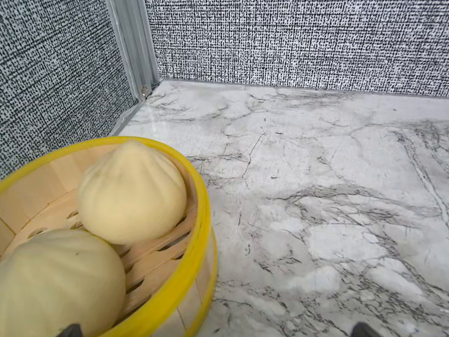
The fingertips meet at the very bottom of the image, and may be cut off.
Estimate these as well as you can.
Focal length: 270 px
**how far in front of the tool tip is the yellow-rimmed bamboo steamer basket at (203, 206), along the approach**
7.4 cm

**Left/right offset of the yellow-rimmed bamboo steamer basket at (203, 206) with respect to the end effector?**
left by 0.4 cm

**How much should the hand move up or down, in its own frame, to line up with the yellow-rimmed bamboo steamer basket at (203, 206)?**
up by 0.5 cm

